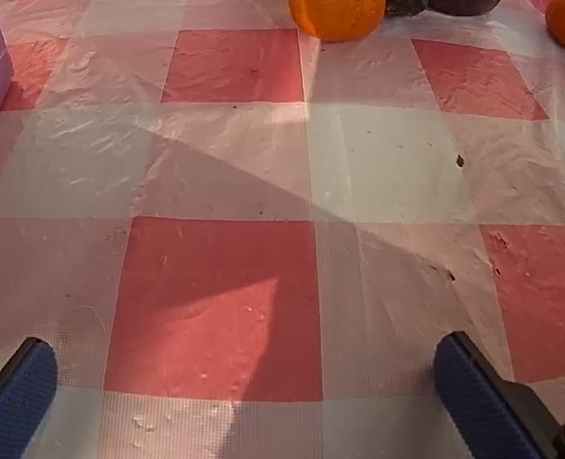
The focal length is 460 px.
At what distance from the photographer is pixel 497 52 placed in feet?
0.685

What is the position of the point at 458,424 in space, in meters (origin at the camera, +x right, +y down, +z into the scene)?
(0.043, 0.047, 0.097)

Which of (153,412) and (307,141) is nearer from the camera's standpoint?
(153,412)

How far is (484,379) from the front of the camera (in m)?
0.089

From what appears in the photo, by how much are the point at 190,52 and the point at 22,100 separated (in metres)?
0.078

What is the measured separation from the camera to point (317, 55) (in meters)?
0.192

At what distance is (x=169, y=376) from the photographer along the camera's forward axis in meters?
0.112

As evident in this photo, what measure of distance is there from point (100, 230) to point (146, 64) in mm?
88

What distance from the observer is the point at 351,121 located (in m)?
0.169

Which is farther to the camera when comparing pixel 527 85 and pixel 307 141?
pixel 527 85

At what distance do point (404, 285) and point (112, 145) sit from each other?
0.365 feet

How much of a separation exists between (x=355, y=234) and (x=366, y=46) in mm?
107

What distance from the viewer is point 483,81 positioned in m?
0.192

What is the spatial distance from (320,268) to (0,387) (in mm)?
91

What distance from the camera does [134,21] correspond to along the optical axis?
206 mm

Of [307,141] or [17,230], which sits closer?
[17,230]

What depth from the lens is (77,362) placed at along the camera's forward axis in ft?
0.365

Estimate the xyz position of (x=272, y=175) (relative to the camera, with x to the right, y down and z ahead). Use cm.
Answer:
(-0.3, -1.8, 15.1)

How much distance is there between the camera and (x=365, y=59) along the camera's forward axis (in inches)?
7.58

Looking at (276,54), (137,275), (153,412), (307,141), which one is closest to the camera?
(153,412)

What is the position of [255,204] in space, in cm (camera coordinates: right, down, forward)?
(-0.8, -0.8, 14.4)

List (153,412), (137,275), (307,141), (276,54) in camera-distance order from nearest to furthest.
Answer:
1. (153,412)
2. (137,275)
3. (307,141)
4. (276,54)

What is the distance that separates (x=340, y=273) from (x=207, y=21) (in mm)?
146
